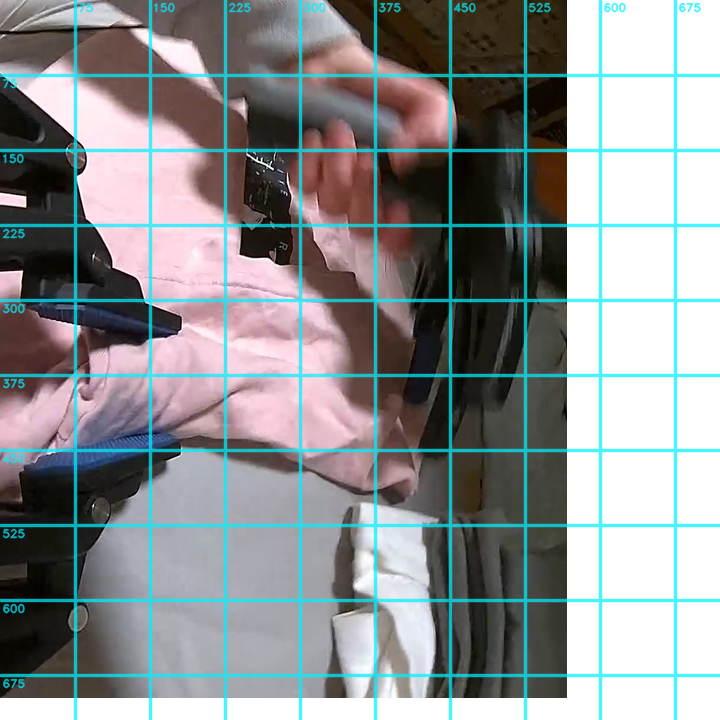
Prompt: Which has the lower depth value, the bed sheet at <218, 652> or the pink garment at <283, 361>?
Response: For the bed sheet at <218, 652> versus the pink garment at <283, 361>, closer to the camera is the bed sheet.

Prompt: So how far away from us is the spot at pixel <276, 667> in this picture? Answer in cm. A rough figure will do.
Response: The spot at pixel <276, 667> is at a depth of 12 cm.

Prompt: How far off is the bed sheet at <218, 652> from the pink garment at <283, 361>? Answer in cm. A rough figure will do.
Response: A string stretched from the pink garment at <283, 361> to the bed sheet at <218, 652> would measure 13 cm.

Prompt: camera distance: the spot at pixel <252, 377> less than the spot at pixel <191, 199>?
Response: Yep.

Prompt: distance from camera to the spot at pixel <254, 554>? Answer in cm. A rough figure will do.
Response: The spot at pixel <254, 554> is at a depth of 14 cm.

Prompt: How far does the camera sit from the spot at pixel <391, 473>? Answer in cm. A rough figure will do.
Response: The spot at pixel <391, 473> is at a depth of 19 cm.

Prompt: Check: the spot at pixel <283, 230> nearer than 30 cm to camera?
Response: Yep.

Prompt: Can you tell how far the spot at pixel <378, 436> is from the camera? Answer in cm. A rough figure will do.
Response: From where the picture was taken, the spot at pixel <378, 436> is about 19 cm away.

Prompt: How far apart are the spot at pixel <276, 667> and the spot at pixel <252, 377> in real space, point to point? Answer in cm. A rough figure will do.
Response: The spot at pixel <252, 377> lies at a distance from the spot at pixel <276, 667> of about 13 cm.

